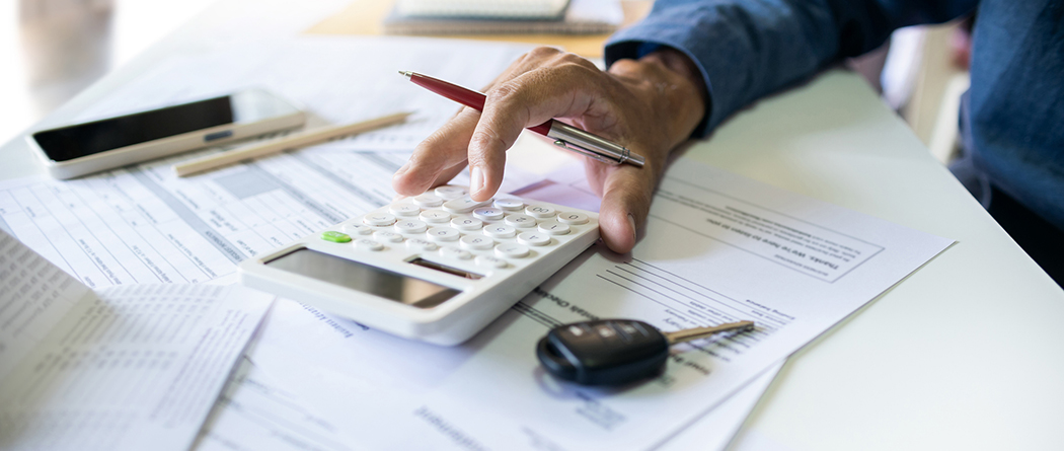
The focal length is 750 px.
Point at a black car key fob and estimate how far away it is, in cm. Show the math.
Pixel: (615, 349)
Opposite edges: (538, 358), (751, 327)
Span in pixels = √((751 - 538)² + (358 - 327)²) = 215 px
Actual span ≈ 8.3 cm
Distance = focal length · actual span / span in pixels = 750 · 8.3 / 215 = 29.0 cm
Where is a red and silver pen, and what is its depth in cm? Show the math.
Pixel: (546, 128)
Opposite edges: (399, 72), (641, 164)
Span in pixels = √((641 - 399)² + (164 - 72)²) = 259 px
Actual span ≈ 14.8 cm
Distance = focal length · actual span / span in pixels = 750 · 14.8 / 259 = 42.9 cm
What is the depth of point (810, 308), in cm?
34.7
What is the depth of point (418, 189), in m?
0.416
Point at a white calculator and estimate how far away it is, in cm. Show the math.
Pixel: (429, 261)
Opposite edges: (240, 281), (598, 236)
Span in pixels = √((598 - 240)² + (281 - 236)²) = 361 px
Actual span ≈ 16.4 cm
Distance = focal length · actual span / span in pixels = 750 · 16.4 / 361 = 34.1 cm
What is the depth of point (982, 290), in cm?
36.5
